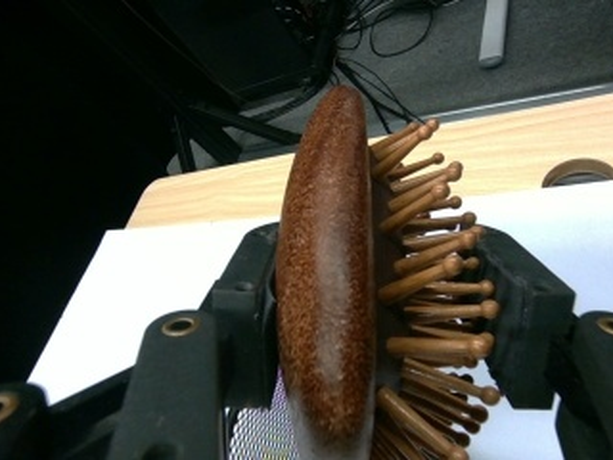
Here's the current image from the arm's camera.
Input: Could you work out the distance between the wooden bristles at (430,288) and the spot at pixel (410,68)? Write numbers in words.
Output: one hundred fifty-one centimetres
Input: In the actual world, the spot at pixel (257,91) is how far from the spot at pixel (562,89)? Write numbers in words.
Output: one hundred ten centimetres
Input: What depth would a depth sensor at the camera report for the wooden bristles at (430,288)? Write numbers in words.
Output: nine centimetres
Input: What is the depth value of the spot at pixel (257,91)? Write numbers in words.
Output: one hundred sixty-nine centimetres
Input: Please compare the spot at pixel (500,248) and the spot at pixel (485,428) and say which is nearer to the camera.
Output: the spot at pixel (500,248)
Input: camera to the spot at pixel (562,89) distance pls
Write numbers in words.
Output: one hundred seven centimetres
